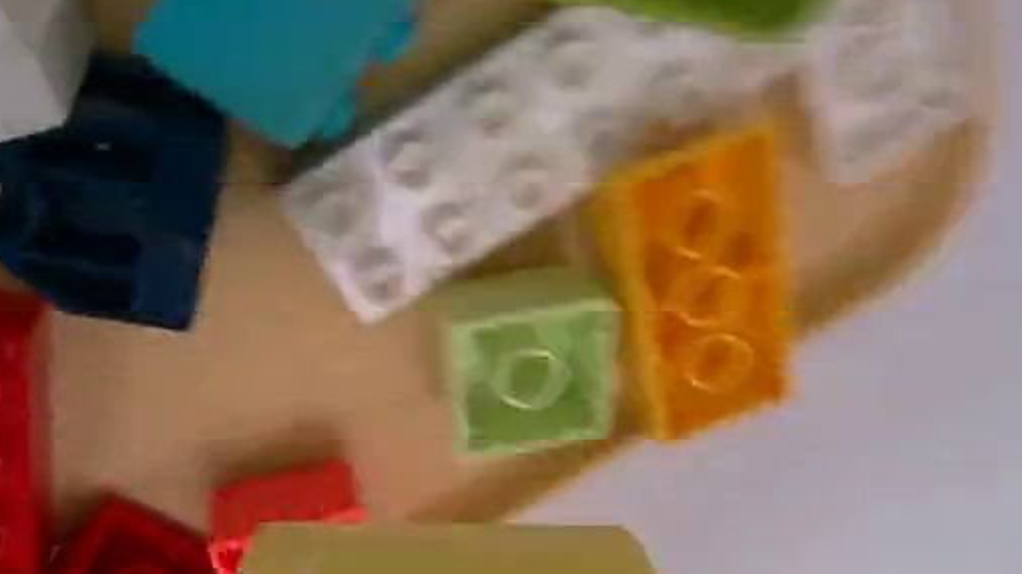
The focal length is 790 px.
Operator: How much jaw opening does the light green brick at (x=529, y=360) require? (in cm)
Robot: Maybe 3.5 centimeters.
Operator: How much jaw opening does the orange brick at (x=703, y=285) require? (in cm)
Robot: Maybe 3.5 centimeters.
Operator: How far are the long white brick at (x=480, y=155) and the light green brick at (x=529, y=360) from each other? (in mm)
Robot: About 41 millimeters.
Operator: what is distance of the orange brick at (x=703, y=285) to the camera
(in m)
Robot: 0.162 meters.
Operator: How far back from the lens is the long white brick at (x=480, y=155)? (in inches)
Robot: The long white brick at (x=480, y=155) sits about 5.8 inches away.
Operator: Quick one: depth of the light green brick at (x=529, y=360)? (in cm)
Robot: Looks like 15.9 centimeters.
